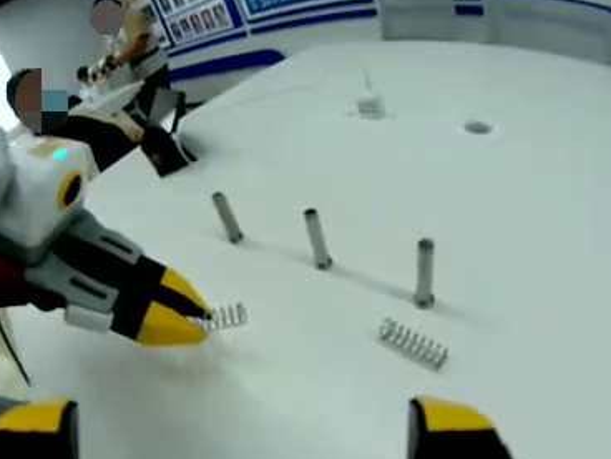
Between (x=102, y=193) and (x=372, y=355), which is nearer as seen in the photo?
(x=372, y=355)

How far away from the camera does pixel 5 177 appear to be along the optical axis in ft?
0.437

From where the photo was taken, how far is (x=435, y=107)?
20.26 inches

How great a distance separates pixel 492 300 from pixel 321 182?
0.244 metres

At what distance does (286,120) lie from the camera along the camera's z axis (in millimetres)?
601

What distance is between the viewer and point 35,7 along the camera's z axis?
261.6 centimetres

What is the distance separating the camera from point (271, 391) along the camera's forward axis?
0.222 meters

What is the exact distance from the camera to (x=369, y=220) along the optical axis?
13.46 inches

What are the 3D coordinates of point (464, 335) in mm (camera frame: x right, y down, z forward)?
(115, 72, 222)

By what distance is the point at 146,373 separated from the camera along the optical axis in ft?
0.823

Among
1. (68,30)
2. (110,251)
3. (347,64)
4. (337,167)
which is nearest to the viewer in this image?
(110,251)

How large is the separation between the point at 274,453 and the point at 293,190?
0.972 ft

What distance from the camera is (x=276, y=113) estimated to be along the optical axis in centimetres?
64.3

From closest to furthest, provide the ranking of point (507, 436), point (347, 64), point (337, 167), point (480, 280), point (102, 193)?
point (507, 436)
point (480, 280)
point (337, 167)
point (102, 193)
point (347, 64)

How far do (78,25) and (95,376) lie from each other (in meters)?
4.749

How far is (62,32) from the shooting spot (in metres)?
3.017

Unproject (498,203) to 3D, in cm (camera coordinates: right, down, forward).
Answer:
(19.8, -2.7, 31.5)

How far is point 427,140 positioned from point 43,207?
433 millimetres

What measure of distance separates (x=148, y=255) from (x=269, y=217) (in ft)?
0.501

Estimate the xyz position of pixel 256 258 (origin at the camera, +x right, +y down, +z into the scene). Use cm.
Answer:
(-4.7, 2.8, 33.7)

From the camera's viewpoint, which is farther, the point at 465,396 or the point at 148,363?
the point at 148,363

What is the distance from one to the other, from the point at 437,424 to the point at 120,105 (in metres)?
2.180
